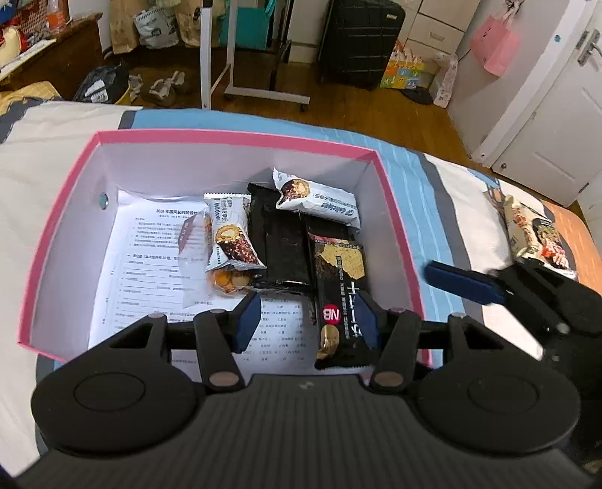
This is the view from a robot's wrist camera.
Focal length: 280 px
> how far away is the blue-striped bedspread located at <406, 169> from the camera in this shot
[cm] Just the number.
40.7
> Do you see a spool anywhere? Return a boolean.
False
